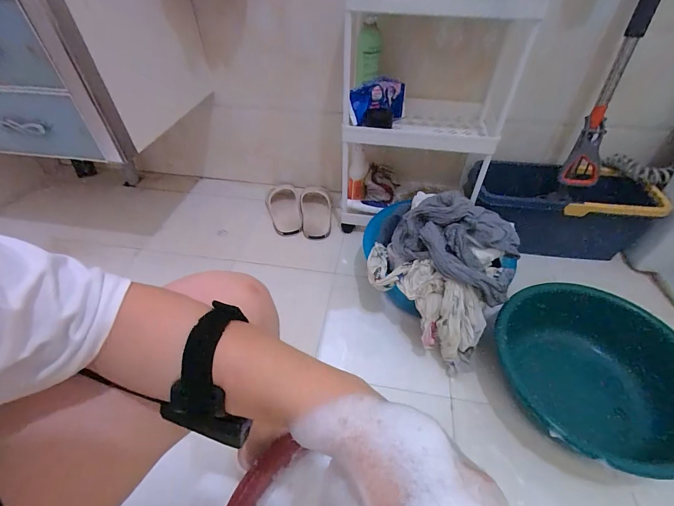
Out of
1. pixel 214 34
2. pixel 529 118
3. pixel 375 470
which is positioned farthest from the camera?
pixel 529 118

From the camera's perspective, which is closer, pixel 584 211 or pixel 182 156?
pixel 584 211

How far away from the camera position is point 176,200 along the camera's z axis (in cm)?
128.3

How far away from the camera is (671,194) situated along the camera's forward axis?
0.815 metres

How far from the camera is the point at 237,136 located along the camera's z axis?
3.789ft

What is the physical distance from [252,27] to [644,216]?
1.080 m

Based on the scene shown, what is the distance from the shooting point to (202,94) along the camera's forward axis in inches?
41.98

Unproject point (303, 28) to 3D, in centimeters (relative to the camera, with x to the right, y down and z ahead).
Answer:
(-7.2, -48.2, 71.9)

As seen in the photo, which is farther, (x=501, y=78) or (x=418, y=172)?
(x=418, y=172)

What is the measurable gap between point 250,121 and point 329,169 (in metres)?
0.300

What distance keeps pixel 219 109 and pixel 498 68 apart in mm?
825

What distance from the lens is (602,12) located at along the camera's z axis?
2.566ft

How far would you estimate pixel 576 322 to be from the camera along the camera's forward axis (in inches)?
26.86

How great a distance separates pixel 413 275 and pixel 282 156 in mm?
704

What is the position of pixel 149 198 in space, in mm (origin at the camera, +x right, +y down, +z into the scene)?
(-719, -210, 1285)

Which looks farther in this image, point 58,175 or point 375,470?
point 58,175

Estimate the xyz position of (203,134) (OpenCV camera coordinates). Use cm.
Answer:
(-46.9, -41.5, 117.9)

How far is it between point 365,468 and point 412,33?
83.2 centimetres

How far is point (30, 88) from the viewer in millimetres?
646

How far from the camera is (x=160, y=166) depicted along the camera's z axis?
124.7cm

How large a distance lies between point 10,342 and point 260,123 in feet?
3.355

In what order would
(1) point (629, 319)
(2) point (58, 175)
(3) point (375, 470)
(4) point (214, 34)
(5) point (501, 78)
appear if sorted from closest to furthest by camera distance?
(3) point (375, 470), (1) point (629, 319), (5) point (501, 78), (4) point (214, 34), (2) point (58, 175)

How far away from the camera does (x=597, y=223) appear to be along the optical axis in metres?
0.888
